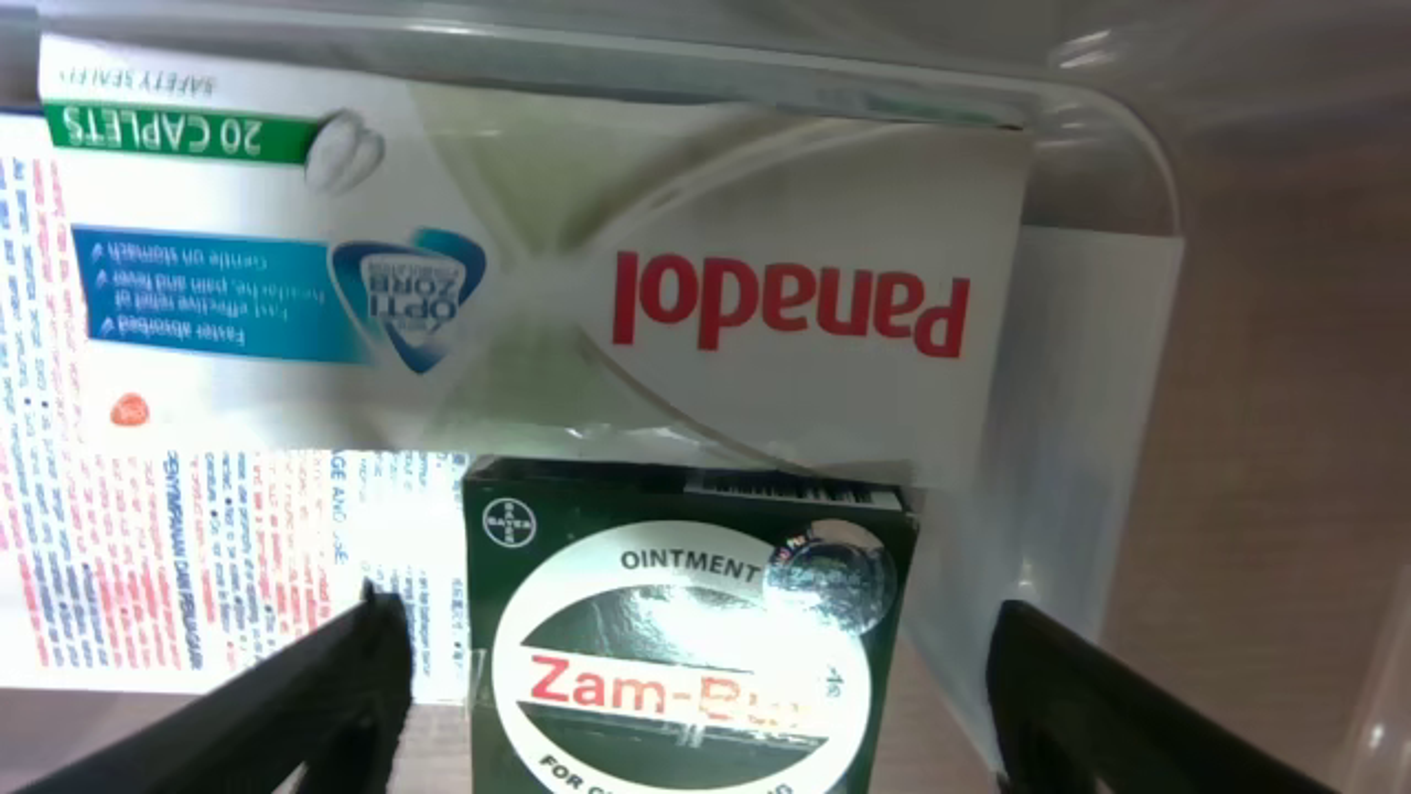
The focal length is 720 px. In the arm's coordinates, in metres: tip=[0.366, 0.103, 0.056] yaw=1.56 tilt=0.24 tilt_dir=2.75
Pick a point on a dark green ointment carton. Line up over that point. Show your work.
Dark green ointment carton: at (688, 592)
Where the gripper would land: (691, 616)
Error right in the picture ≈ 0.000 m
Error up in the picture ≈ 0.004 m
Picture right, in the arm's axes = (cos(yaw), sin(yaw)) = (cos(1.56), sin(1.56)) = (0.011, 1.000)
Picture up, in the arm's axes = (-sin(yaw), cos(yaw)) = (-1.000, 0.011)
Move = error right × picture right + error up × picture up = 0.000 × (0.011, 1.000) + 0.004 × (-1.000, 0.011) = (-0.004, 0.000) m
Target = tip + move = (0.366, 0.103) + (-0.004, 0.000) = (0.362, 0.103) m
Distance to move = √((-0.004)² + 0.000²) = 0.004 m
Lined up to begin with (within 0.02 m)? 0.004 < 0.02, so yes
